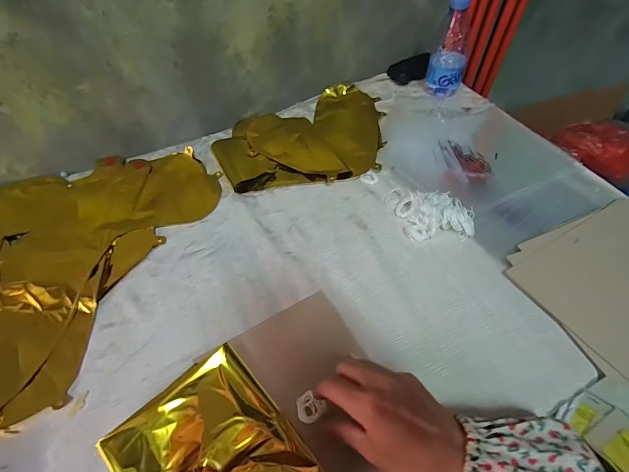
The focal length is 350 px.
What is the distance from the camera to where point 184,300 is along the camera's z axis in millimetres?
433

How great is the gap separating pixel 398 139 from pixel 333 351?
374 mm

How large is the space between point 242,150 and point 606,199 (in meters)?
0.55

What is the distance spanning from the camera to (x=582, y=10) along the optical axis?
0.94 metres

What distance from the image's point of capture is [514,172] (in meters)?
0.52

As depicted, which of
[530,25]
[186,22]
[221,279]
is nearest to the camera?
[221,279]

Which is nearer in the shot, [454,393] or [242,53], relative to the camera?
[454,393]

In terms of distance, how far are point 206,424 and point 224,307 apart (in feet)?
0.57

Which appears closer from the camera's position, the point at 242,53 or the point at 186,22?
the point at 186,22

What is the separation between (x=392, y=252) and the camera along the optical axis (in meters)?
0.46

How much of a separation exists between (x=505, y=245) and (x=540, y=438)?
0.795ft

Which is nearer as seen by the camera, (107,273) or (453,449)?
(453,449)

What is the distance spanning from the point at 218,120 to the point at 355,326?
44.2cm

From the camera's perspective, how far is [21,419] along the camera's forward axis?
34.7 centimetres

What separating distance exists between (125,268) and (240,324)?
18.1cm

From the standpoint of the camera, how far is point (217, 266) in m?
0.46

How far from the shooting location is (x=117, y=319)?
41.8 centimetres

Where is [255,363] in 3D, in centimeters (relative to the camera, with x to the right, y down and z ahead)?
(-6.4, 13.7, 37.4)

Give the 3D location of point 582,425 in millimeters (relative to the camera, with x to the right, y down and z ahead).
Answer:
(688, 487, 891)

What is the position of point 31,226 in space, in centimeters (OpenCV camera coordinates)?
(-40.5, -1.4, 49.8)

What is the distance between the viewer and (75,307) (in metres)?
0.42

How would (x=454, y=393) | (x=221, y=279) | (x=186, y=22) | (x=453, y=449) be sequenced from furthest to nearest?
(x=186, y=22), (x=221, y=279), (x=454, y=393), (x=453, y=449)

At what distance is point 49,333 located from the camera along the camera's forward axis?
401 millimetres
